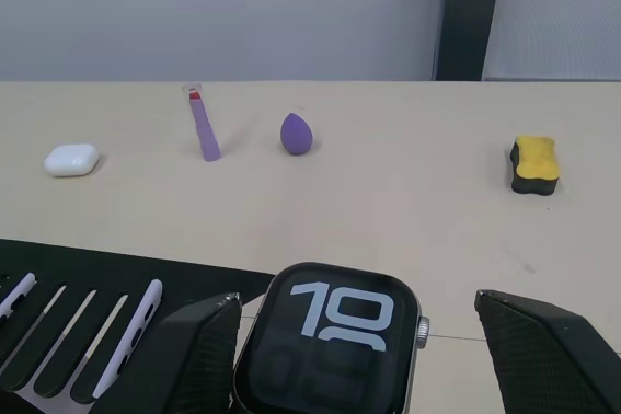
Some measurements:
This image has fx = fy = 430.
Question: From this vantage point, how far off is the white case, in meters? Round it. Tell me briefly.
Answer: Maybe 0.48 m.

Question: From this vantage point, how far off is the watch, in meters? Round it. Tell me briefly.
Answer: Maybe 0.09 m.

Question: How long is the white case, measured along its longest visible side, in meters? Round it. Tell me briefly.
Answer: That's around 0.06 m.

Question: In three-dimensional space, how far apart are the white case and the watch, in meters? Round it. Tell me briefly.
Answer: I'd say 0.50 m.

